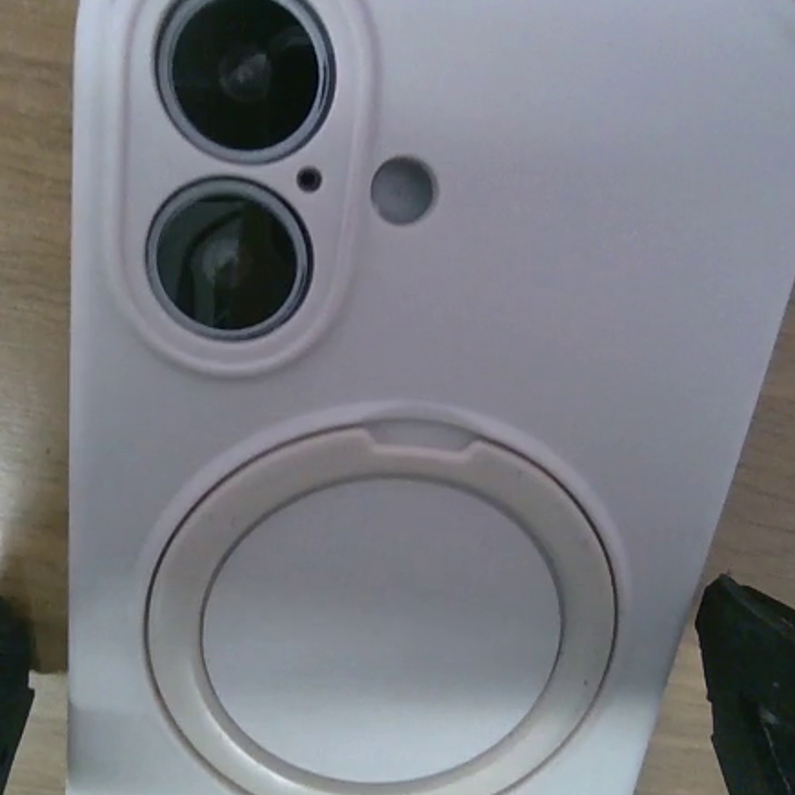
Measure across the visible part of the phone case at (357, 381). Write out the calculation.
Physical size ≈ 7.4 cm
Edge pixels: (72, 380), (762, 384)
Apparent size = √((762 - 72)² + (384 - 380)²) = 690 px
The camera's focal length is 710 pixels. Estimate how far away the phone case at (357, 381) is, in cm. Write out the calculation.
Depth = focal length · physical size / apparent size = 710 · 7.4 / 690 = 7.6 cm
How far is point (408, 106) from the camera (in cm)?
6.8
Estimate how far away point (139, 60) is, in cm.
6.5
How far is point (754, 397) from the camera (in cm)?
7.9
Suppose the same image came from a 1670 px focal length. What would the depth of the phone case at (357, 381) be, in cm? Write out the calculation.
Depth = focal length · physical size / apparent size = 1670 · 7.4 / 690 = 17.9 cm
